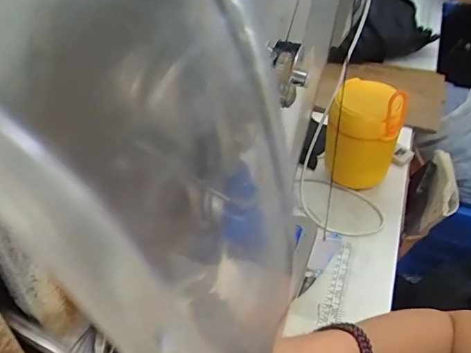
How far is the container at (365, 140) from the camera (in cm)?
61.6
